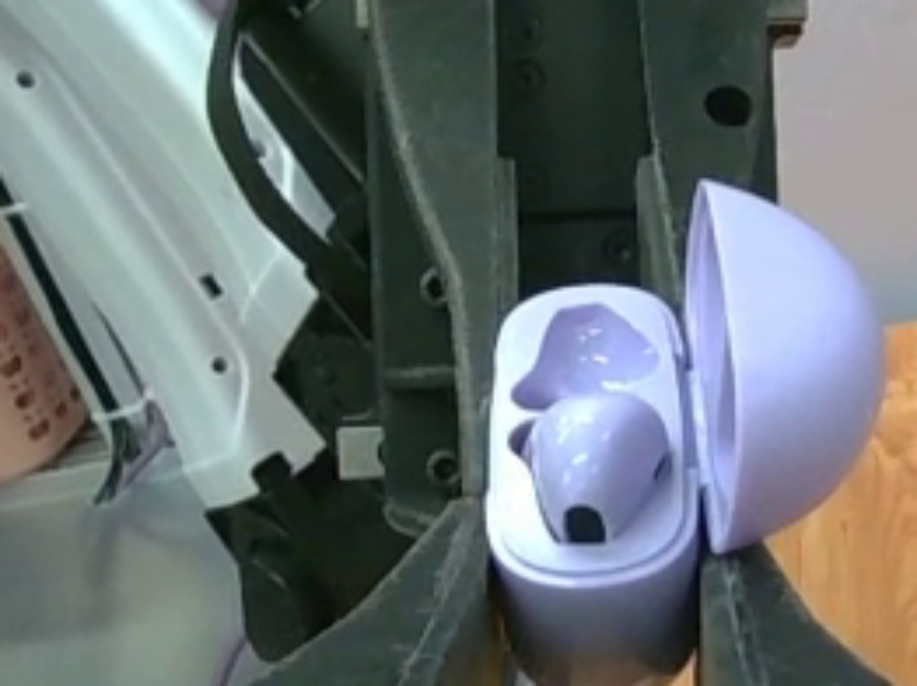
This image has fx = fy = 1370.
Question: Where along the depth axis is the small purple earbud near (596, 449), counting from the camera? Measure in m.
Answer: 0.125 metres

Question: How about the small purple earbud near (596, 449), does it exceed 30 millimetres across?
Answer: no

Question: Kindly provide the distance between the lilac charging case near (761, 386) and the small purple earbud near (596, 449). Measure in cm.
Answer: 1.6 centimetres

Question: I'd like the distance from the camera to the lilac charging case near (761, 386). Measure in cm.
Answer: 12.1 centimetres

